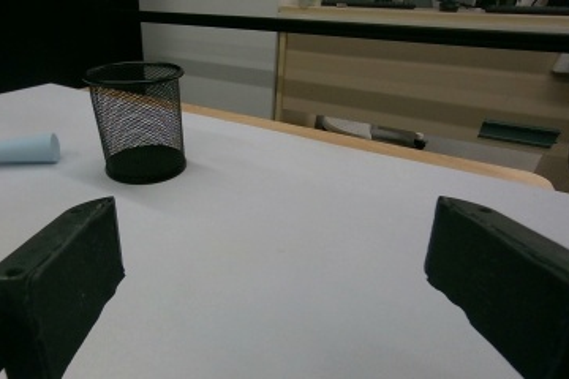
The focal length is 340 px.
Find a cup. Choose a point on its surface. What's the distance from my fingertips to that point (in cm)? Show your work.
Where the fingertips would meet: pixel (269, 209), depth ~ 11.2 cm
Cup: pixel (135, 90), depth ~ 28.6 cm
Ahead = object depth - fingertip depth = 28.6 - 11.2 = 17.4 cm
Right of the fingertips ~ -9.8 cm
Down from the fingertips ~ -8.9 cm
Straight-line distance = sqrt(ahead**2 + right**2 + down**2) = sqrt(17.4**2 + (-9.8)**2 + (-8.9)**2) = 21.9 cm
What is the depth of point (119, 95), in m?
0.287
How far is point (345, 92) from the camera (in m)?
1.422
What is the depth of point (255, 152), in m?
0.401
